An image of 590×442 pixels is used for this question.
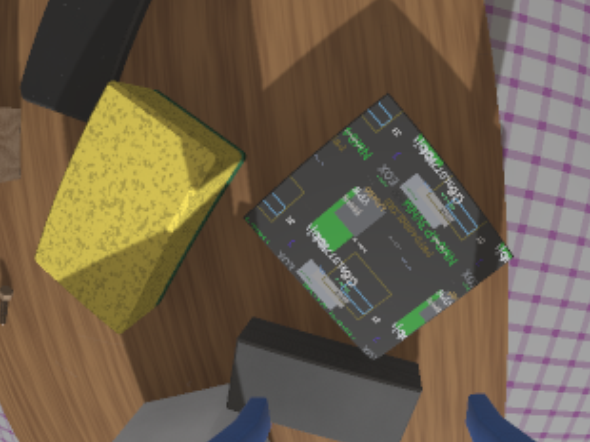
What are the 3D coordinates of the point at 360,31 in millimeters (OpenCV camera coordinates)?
(25, -83, 169)

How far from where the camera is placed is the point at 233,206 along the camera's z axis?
192mm

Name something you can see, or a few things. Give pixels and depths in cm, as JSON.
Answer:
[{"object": "box", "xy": [379, 229], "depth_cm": 15.8}, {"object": "sponge", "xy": [134, 202], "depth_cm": 15.8}, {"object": "block", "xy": [324, 385], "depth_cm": 16.9}, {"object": "bolt", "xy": [6, 298], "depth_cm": 22.5}]

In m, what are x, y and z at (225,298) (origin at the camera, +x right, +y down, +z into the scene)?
(-0.035, 0.037, 0.201)

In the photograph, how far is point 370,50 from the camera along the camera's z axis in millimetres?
169

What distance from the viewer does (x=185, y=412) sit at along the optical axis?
0.632 ft

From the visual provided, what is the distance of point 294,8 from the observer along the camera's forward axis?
17.3 cm

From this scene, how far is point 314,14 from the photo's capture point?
171 mm

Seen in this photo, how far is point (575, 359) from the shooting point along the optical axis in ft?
0.565

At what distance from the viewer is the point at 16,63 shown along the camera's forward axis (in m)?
0.206

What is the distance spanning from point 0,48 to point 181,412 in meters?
0.244

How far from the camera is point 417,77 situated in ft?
0.548
